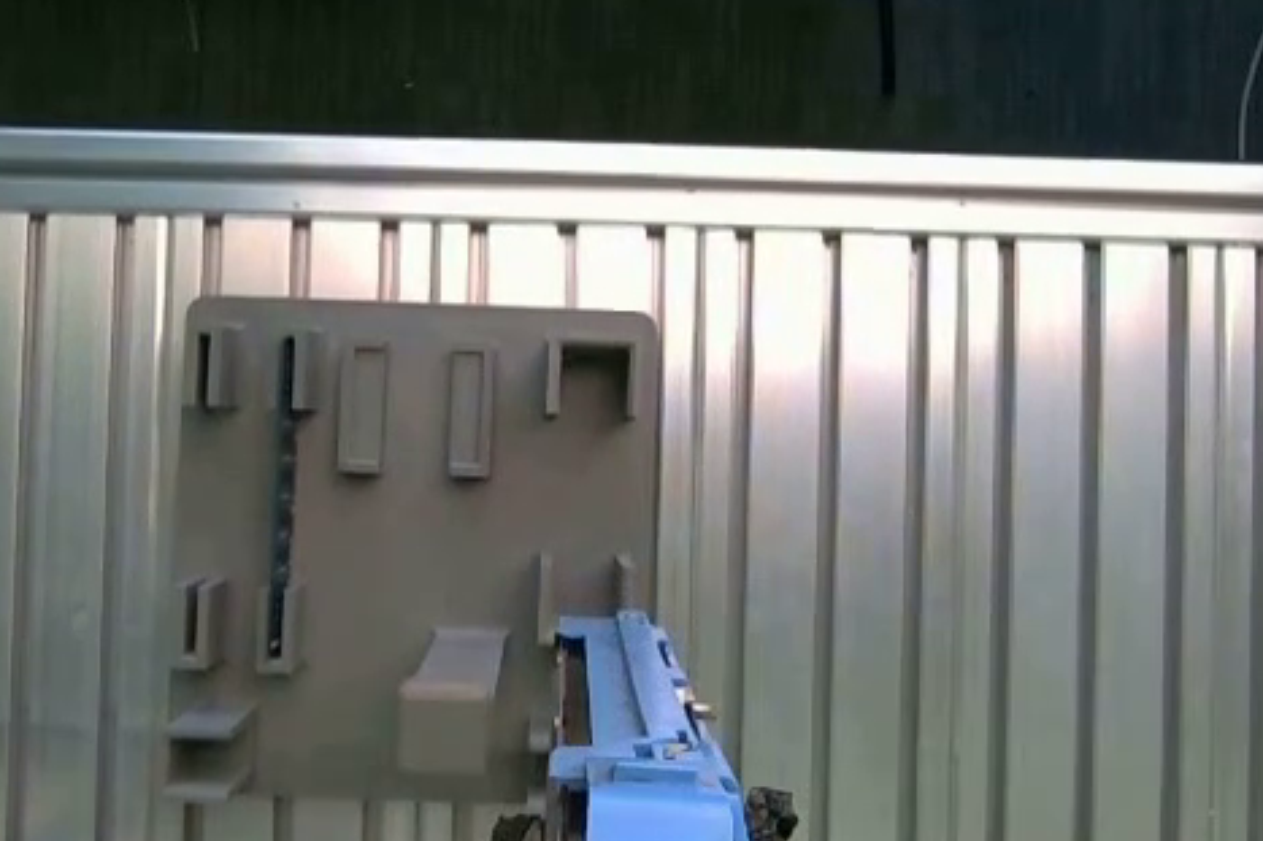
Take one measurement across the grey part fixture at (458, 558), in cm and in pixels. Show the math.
True span: about 20.8 cm
Endpoints: (174, 548), (652, 565)
Apparent span = sqrt((652 - 174)^2 + (565 - 548)^2) = 478 px
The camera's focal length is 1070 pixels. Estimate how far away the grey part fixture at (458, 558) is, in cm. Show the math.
Distance from the camera = focal length * true span / apparent span = 1070 * 20.8 / 478 = 46.6 cm
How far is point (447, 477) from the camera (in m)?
0.463
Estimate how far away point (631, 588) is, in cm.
45.3
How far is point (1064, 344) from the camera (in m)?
0.481
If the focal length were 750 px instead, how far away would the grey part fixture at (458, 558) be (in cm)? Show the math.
Distance from the camera = focal length * true span / apparent span = 750 * 20.8 / 478 = 32.6 cm
